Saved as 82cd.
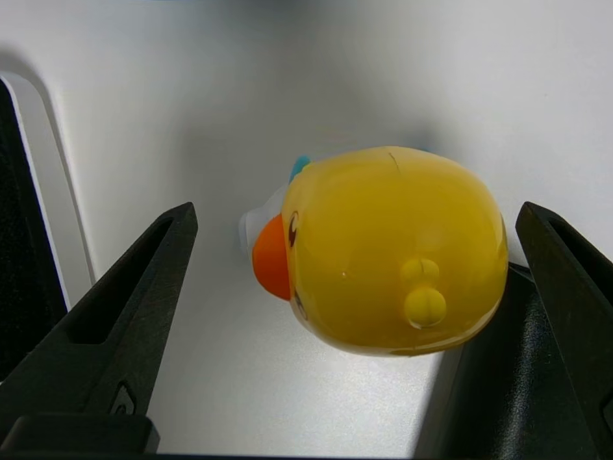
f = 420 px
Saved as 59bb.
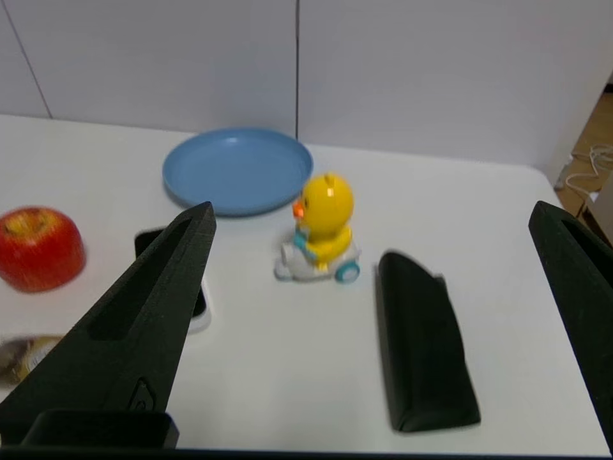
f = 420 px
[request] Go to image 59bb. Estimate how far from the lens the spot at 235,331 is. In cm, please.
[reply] About 40.0 cm.
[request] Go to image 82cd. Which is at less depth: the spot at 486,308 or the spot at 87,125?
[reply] The spot at 486,308.
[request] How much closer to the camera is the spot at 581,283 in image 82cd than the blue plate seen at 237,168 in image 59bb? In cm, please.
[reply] 51.5 cm.
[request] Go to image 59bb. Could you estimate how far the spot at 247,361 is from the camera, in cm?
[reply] About 37.7 cm.
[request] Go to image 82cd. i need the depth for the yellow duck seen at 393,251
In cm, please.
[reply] About 7.9 cm.
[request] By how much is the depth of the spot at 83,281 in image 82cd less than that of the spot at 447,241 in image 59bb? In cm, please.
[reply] 30.6 cm.
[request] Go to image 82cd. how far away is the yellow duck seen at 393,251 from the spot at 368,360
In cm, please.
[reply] About 13.8 cm.
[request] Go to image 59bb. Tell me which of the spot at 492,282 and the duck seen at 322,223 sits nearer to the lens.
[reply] The duck seen at 322,223.
